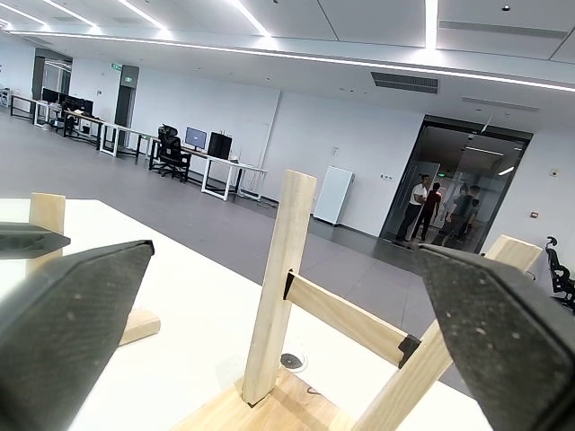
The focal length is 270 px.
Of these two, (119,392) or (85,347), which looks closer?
(85,347)

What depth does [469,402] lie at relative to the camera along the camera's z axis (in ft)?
1.26

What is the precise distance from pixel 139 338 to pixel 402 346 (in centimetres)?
28.1

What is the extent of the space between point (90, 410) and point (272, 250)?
198 millimetres

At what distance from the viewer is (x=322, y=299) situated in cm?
24.1

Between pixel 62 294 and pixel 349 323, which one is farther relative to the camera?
pixel 349 323

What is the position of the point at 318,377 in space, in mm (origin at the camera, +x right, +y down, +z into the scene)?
(41, 186, 346)

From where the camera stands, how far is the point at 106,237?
549mm

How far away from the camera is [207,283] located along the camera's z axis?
1.626ft

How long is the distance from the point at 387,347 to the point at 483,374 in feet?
0.54

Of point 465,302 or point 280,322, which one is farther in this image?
point 280,322

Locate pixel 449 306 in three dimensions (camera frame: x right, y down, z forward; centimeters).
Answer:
(4.4, 2.1, 7.4)

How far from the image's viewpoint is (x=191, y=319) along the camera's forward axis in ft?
1.25

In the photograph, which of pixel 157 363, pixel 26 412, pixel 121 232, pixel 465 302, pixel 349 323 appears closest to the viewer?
pixel 26 412

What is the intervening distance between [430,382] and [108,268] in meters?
0.21

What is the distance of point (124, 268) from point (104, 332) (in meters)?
0.02

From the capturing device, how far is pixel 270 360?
10.24 inches

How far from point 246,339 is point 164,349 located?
0.11 m

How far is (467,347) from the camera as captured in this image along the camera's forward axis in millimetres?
67

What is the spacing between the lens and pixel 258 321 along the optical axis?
256 mm

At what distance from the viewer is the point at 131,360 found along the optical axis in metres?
0.28

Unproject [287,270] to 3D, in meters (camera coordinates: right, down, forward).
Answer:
(0.002, 0.037, 0.254)

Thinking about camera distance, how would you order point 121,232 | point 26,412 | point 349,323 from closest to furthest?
point 26,412, point 349,323, point 121,232
